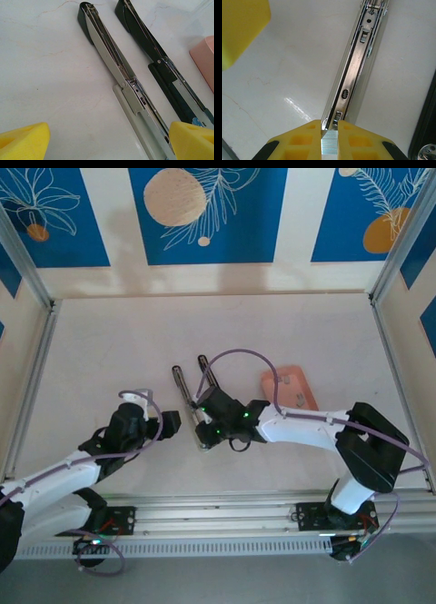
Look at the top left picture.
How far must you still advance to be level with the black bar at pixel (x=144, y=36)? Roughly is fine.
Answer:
Looks like 0.18 m.
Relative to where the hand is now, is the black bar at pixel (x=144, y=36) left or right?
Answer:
My answer: right.
